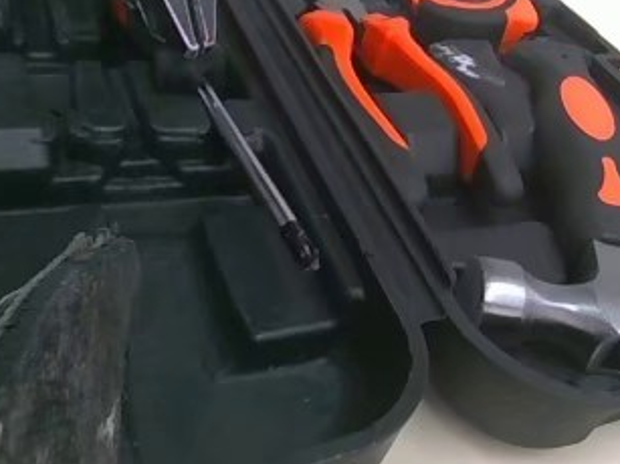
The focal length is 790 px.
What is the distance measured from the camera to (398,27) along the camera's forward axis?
300 mm

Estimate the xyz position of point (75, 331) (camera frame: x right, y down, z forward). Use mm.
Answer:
(-23, 10, 80)

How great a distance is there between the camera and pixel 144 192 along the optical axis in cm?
22.9

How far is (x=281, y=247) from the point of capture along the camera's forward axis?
0.22 m

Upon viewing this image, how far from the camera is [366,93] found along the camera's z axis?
262 millimetres

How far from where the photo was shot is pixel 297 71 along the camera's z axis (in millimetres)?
265

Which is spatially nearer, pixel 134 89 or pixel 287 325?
pixel 287 325

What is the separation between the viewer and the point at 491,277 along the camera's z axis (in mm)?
209

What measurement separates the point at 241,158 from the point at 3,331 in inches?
6.47

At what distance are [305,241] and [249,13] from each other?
112 millimetres

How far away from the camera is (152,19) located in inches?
9.72

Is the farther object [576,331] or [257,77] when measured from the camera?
[257,77]

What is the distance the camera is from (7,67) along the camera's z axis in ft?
0.84

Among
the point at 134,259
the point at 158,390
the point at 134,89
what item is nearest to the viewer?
the point at 134,259

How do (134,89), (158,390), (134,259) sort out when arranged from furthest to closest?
(134,89), (158,390), (134,259)

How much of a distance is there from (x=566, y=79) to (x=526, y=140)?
37mm

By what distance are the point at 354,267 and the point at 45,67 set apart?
0.13 m

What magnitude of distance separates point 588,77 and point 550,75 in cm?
1.9

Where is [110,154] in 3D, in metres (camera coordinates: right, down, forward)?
(-0.056, -0.023, 0.227)

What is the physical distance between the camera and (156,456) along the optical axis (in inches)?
6.86

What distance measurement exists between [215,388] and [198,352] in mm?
11

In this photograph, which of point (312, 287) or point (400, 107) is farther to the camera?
point (400, 107)

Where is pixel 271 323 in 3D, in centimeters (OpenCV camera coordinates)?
(-0.9, 2.2, 19.8)
